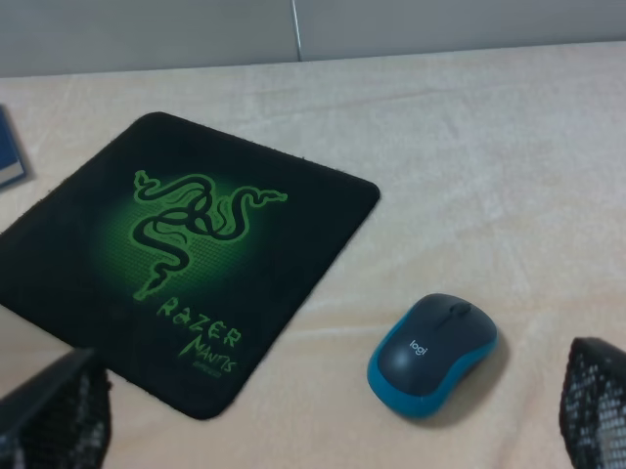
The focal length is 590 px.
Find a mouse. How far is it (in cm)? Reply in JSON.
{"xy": [444, 336], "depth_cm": 37.5}
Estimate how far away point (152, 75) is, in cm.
69.6
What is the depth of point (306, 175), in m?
0.546
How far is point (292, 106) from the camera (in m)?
0.625
